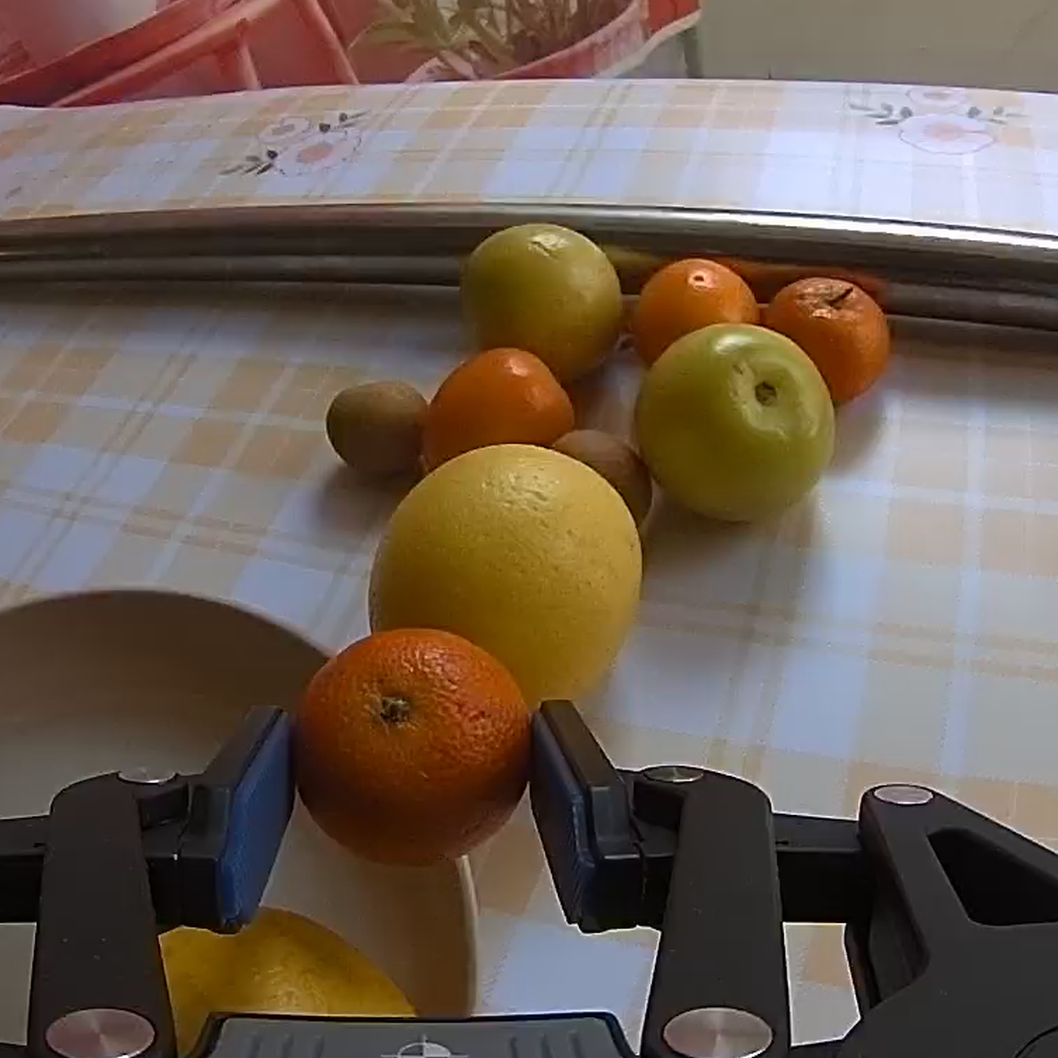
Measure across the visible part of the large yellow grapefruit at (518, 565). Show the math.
Actual span ≈ 5.4 cm
Endpoints: (396, 508), (634, 620)
Apparent span = √((634 - 396)² + (620 - 508)²) = 263 px
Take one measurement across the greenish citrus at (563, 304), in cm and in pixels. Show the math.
Actual span ≈ 4.8 cm
Endpoints: (462, 263), (623, 329)
Apparent span = √((623 - 462)² + (329 - 263)²) = 174 px
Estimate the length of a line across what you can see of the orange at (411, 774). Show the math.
Actual span ≈ 3.1 cm
Endpoints: (411, 628), (411, 864)
Apparent span = 864 - 628 = 236 px
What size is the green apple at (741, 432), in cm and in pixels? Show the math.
Actual span ≈ 4.7 cm
Endpoints: (682, 337), (789, 510)
Apparent span = √((789 - 682)² + (510 - 337)²) = 203 px
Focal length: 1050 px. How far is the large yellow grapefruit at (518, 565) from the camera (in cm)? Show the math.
Depth = focal length × actual span / apparent span = 1050 × 5.4 / 263 = 21.6 cm
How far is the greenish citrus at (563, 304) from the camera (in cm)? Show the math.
Depth = focal length × actual span / apparent span = 1050 × 4.8 / 174 = 29.0 cm
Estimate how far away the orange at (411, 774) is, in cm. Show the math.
Depth = focal length × actual span / apparent span = 1050 × 3.1 / 236 = 13.8 cm
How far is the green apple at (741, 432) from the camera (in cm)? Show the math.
Depth = focal length × actual span / apparent span = 1050 × 4.7 / 203 = 24.3 cm
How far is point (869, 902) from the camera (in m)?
0.082
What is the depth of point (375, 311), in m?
0.355
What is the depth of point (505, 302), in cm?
28.2
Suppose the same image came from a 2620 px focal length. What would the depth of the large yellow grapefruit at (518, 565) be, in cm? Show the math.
Depth = focal length × actual span / apparent span = 2620 × 5.4 / 263 = 53.8 cm
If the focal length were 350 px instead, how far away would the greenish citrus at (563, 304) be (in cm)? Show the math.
Depth = focal length × actual span / apparent span = 350 × 4.8 / 174 = 9.7 cm
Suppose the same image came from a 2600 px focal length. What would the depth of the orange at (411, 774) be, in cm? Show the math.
Depth = focal length × actual span / apparent span = 2600 × 3.1 / 236 = 34.2 cm
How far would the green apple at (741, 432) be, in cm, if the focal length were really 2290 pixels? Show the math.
Depth = focal length × actual span / apparent span = 2290 × 4.7 / 203 = 53.0 cm
